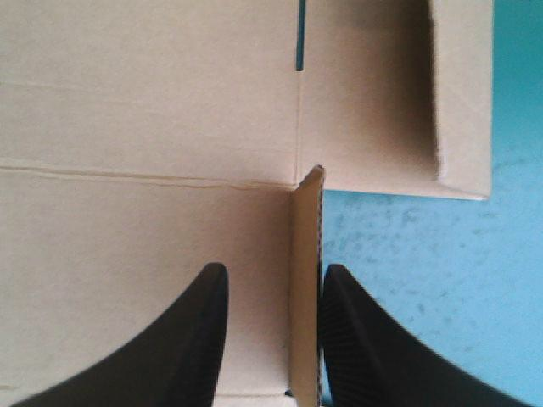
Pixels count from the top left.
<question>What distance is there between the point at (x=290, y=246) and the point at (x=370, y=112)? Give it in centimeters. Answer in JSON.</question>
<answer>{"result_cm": 8.0}</answer>
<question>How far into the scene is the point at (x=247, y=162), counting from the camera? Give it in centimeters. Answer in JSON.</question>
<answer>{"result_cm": 20.5}</answer>
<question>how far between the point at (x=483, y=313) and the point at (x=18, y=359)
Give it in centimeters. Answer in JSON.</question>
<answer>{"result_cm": 22.5}</answer>
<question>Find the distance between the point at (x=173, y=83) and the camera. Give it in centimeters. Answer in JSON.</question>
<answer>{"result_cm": 20.2}</answer>
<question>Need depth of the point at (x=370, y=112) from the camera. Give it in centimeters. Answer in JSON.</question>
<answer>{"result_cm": 21.6}</answer>
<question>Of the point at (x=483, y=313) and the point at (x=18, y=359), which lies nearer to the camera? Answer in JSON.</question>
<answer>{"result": "point at (x=18, y=359)"}</answer>
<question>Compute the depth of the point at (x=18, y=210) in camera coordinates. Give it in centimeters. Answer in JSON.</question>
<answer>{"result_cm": 18.9}</answer>
